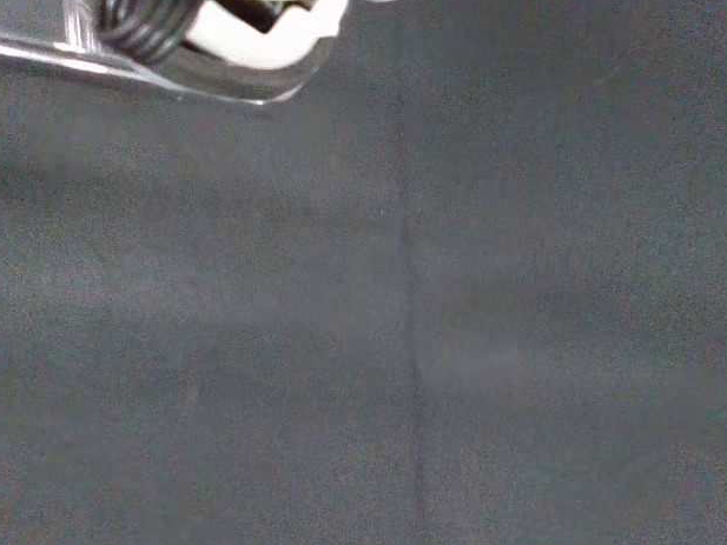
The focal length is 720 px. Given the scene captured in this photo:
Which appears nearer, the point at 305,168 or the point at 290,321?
the point at 290,321

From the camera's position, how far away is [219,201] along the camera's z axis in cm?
30.1

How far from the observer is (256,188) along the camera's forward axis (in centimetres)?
30.9

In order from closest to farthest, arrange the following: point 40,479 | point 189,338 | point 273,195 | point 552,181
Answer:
point 40,479
point 189,338
point 273,195
point 552,181

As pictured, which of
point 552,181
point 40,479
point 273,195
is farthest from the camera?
point 552,181

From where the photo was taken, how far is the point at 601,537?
279 mm

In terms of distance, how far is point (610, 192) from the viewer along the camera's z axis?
1.197 feet

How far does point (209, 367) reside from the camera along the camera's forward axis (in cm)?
26.8

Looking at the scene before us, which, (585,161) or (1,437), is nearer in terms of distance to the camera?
(1,437)

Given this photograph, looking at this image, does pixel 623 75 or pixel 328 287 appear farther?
pixel 623 75

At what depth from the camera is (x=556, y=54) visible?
40.2 cm

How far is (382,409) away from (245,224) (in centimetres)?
9.5

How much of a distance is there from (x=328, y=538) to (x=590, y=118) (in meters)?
0.26

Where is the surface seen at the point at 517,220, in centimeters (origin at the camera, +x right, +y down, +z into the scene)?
(7.3, -2.5, 34.0)

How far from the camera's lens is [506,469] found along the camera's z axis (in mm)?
281

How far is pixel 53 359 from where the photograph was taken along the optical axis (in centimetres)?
25.5

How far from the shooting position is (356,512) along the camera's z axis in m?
0.26

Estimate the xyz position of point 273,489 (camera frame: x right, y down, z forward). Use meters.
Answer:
(-0.031, 0.077, 0.255)

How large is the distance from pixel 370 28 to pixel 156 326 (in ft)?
0.64

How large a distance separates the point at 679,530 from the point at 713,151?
214mm

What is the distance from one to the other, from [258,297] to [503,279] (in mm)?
111

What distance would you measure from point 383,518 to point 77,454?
10.8 centimetres

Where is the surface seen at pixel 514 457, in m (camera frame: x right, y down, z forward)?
(0.060, 0.073, 0.285)
